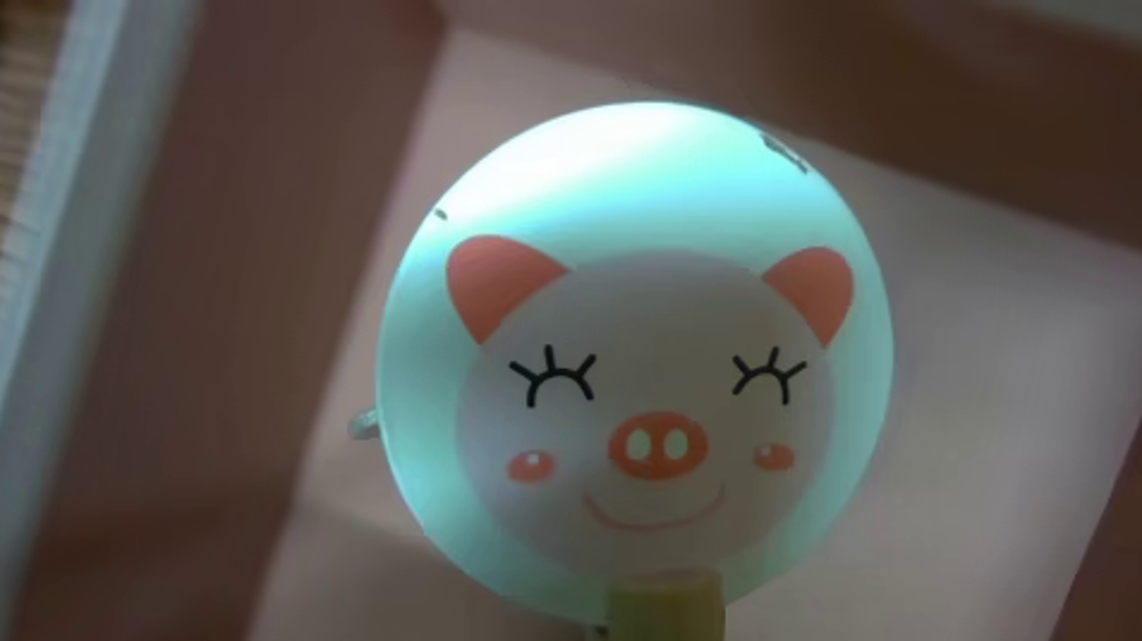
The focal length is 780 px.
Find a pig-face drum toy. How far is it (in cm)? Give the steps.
Pixel: (635, 357)
Opposite edges: (377, 403), (886, 314)
Span in pixels = sqrt((886 - 377)**2 + (403 - 314)**2) = 517 px
True span ~ 5.0 cm
Depth = focal length * true span / span in pixels = 780 * 5.0 / 517 = 7.5 cm
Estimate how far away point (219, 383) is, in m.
0.156
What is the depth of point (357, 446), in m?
0.202
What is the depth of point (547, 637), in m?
0.196
